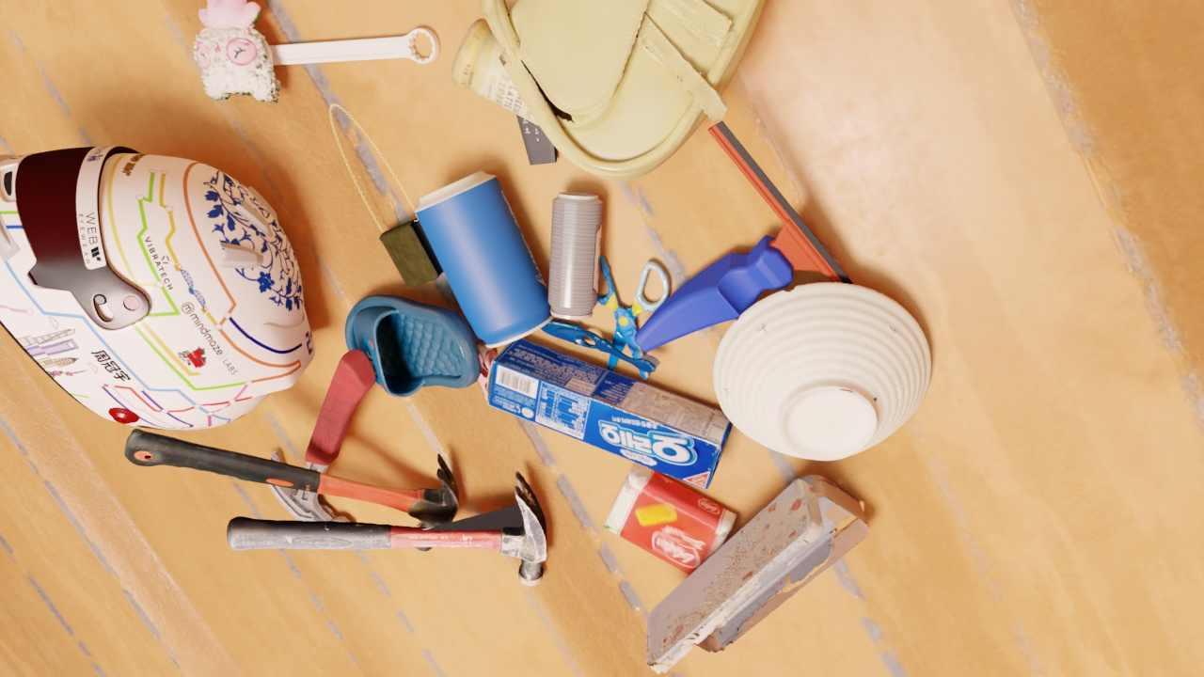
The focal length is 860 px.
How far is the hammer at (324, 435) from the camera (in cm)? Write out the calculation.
Opposite edges: (351, 349), (311, 521)
True size across the view ≈ 19.1 cm
Apparent size = √((351 - 311)² + (521 - 349)²) = 177 px
Depth = focal length × true size / apparent size = 860 × 19.1 / 177 = 92.8 cm
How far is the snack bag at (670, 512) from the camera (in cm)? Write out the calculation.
Opposite edges: (620, 489), (722, 544)
True size across the view ≈ 11.4 cm
Apparent size = √((722 - 620)² + (544 - 489)²) = 116 px
Depth = focal length × true size / apparent size = 860 × 11.4 / 116 = 84.5 cm
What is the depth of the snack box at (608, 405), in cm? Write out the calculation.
Opposite edges: (490, 365), (721, 453)
True size across the view ≈ 23.0 cm
Apparent size = √((721 - 490)² + (453 - 365)²) = 247 px
Depth = focal length × true size / apparent size = 860 × 23.0 / 247 = 80.1 cm
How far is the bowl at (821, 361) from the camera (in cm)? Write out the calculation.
Opposite edges: (713, 371), (931, 371)
True size across the view ≈ 17.5 cm
Apparent size = 931 - 713 = 218 px
Depth = focal length × true size / apparent size = 860 × 17.5 / 218 = 69.0 cm
